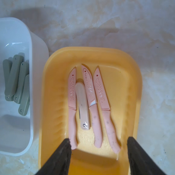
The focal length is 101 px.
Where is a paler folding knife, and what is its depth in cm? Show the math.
Location: (82, 103)
Endpoints: (79, 81), (85, 129)
Size in pixels = sqrt((85 - 79)^2 + (129 - 81)^2) = 48 px
Actual size ≈ 10.3 cm
Depth = focal length * actual size / size in pixels = 101 * 10.3 / 48 = 21.7 cm
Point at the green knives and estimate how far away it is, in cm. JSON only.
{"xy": [14, 78], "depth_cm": 24.5}
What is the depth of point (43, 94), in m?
0.187
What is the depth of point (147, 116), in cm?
20.6
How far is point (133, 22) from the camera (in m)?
0.204
